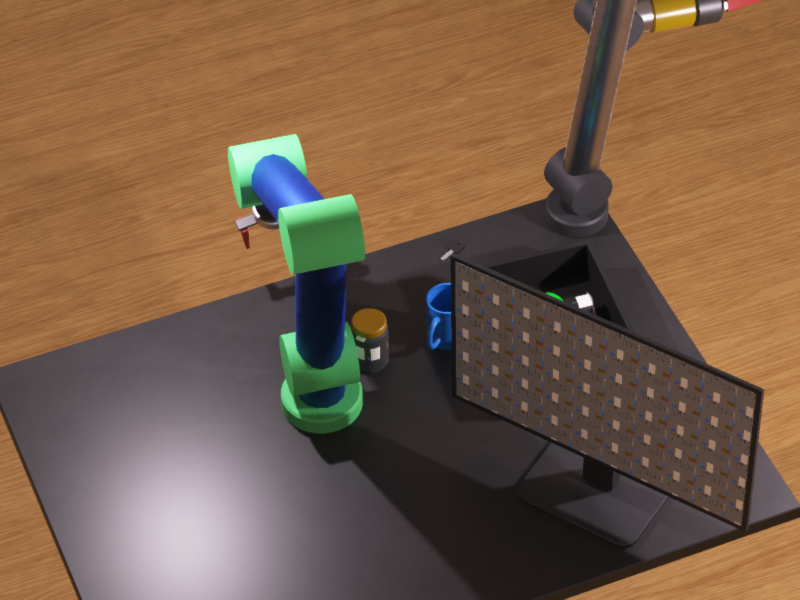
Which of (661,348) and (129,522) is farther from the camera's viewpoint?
(129,522)

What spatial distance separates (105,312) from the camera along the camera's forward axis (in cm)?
604.1

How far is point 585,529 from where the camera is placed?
4.491 meters

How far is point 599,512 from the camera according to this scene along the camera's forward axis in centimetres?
451.2

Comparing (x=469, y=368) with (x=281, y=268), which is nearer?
(x=469, y=368)

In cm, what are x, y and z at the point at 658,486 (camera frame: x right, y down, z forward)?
(41.2, 29.8, 444.6)

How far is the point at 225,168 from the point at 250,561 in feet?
6.584

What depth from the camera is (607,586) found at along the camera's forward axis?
551.0 cm

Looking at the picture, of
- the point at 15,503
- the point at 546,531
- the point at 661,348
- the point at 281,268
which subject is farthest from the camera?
the point at 281,268

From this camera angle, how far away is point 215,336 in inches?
189.16

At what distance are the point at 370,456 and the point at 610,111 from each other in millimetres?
735

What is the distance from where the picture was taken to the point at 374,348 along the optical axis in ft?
15.386

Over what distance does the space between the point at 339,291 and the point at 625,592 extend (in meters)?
1.376

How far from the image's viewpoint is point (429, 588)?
4427mm

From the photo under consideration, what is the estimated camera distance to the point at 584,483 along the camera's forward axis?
4.554 metres

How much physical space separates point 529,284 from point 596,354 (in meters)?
0.567

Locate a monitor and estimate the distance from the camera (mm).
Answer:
(602, 409), 4396 mm

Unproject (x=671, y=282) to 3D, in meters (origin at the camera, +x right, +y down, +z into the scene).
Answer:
(0.591, -0.038, 6.068)
